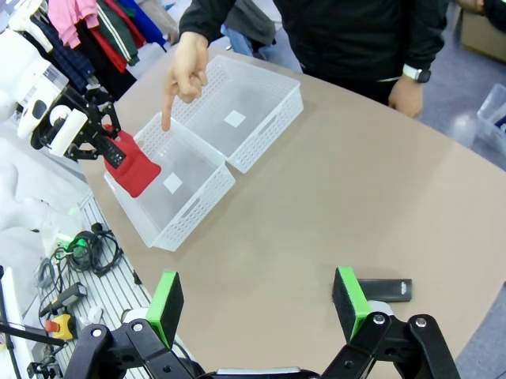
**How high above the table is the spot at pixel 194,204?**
approximately 2.2 in

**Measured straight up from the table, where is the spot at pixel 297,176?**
approximately 0.0 in

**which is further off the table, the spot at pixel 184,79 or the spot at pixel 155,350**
the spot at pixel 155,350

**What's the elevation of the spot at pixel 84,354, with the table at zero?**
approximately 15.2 in

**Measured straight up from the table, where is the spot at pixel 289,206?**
approximately 0.0 in

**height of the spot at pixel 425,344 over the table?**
approximately 13.6 in

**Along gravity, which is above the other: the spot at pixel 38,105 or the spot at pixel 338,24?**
the spot at pixel 38,105

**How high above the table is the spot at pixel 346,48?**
approximately 1.7 in

